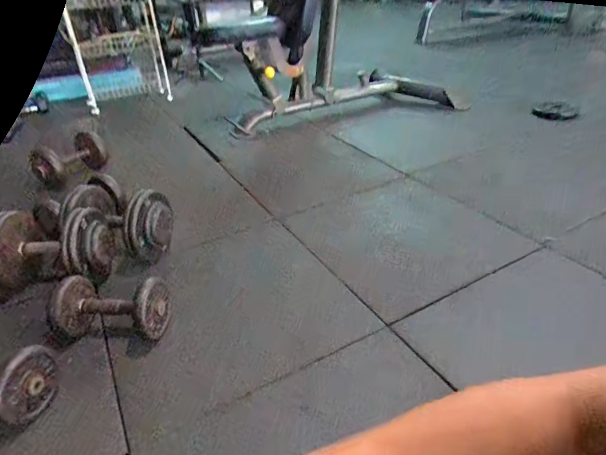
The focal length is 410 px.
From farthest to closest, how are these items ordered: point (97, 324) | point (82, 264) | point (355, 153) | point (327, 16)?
point (327, 16) > point (355, 153) > point (82, 264) > point (97, 324)

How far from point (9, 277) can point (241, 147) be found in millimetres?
928

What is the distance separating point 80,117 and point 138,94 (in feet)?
0.971

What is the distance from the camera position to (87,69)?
6.208 ft

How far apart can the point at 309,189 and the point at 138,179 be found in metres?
1.005

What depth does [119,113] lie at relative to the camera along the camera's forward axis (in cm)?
201.8

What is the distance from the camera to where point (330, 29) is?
1.849 metres

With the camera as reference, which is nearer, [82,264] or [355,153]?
[82,264]

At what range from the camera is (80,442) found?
26.16 inches

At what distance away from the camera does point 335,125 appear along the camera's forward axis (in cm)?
165.5

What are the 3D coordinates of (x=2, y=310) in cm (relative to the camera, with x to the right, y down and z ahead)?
(-58.0, 16.0, 79.6)

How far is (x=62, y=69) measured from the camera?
1.888 m

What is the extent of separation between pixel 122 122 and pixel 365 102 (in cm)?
120.8

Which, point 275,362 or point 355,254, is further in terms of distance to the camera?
point 355,254

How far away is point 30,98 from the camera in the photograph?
1.962m

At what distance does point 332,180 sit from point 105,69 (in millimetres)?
1200

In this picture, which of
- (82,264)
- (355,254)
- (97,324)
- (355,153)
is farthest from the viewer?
(355,153)

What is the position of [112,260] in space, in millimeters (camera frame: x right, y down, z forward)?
(-432, 75, 934)

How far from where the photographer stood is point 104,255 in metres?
0.926

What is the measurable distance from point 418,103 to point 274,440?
1.505 metres

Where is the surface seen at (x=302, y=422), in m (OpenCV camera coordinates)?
(0.000, 0.327, 0.692)

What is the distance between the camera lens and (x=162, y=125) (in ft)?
6.770

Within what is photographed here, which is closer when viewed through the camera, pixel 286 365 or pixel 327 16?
pixel 286 365
